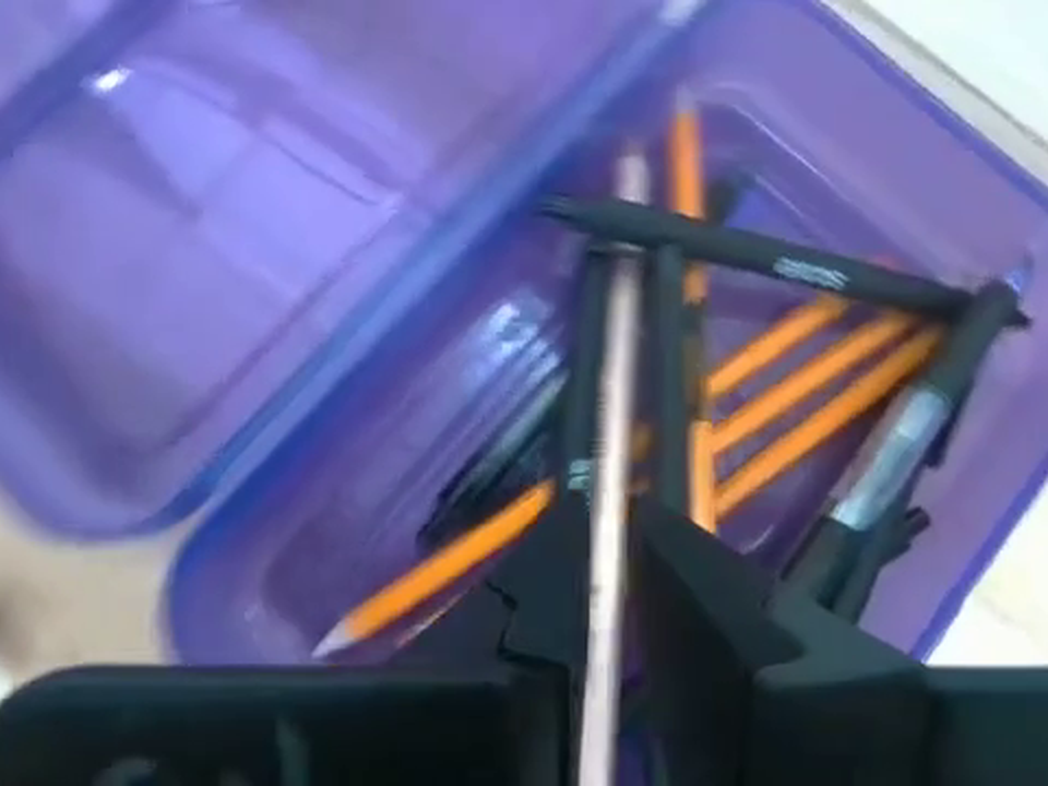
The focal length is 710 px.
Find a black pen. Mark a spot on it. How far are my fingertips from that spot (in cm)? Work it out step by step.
Where the fingertips would meet: pixel (612, 518), depth: about 10.9 cm
Black pen: pixel (621, 221), depth: about 17.1 cm
Ahead = object depth - fingertip depth = 17.1 - 10.9 = 6.2 cm
Right of the fingertips: about 0.8 cm
Down from the fingertips: about -6.1 cm
Straight-line distance = sqrt(ahead^2 + right^2 + down^2) = sqrt(6.2^2 + 0.8^2 + (-6.1)^2) = 8.7 cm
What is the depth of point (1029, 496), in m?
0.17
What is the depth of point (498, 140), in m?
0.19
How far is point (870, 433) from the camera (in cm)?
17.7
